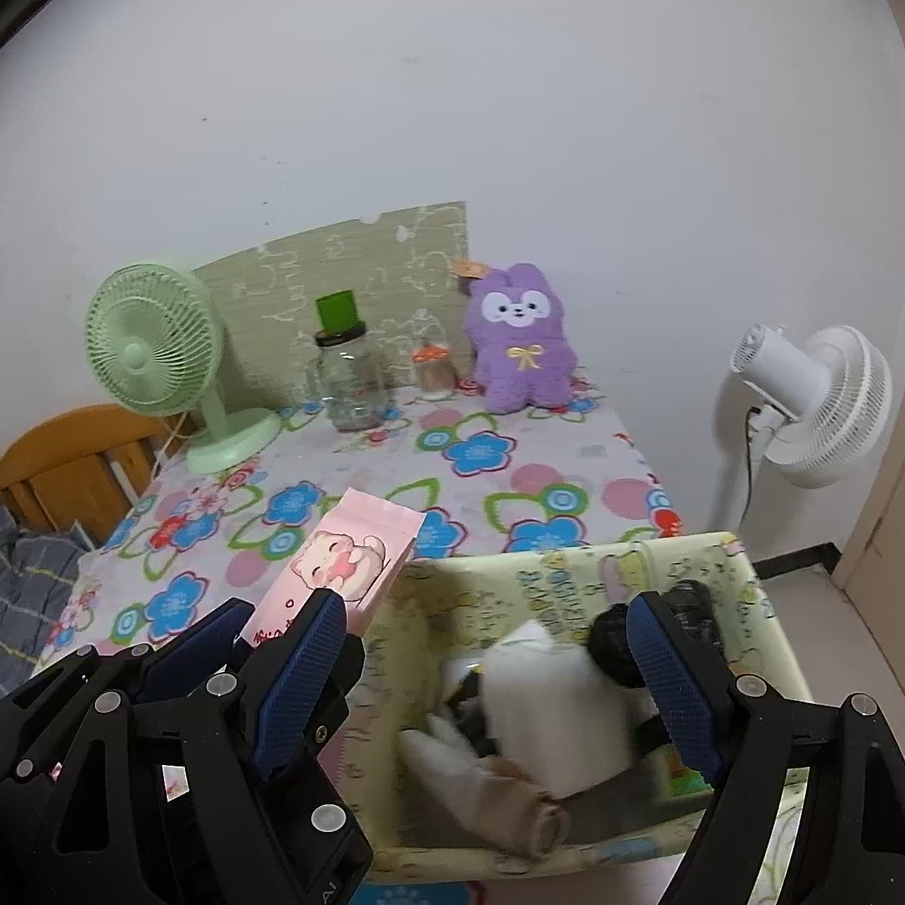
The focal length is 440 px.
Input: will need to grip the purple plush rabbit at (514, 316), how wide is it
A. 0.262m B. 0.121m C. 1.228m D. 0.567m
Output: B.
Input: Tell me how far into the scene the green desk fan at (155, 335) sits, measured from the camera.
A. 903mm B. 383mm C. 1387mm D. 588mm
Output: B.
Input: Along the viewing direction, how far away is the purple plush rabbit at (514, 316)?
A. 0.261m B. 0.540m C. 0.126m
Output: B.
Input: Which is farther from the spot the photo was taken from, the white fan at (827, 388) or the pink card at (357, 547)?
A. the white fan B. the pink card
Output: A.
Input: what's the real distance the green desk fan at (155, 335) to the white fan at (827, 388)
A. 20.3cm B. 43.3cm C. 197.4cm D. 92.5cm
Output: D.
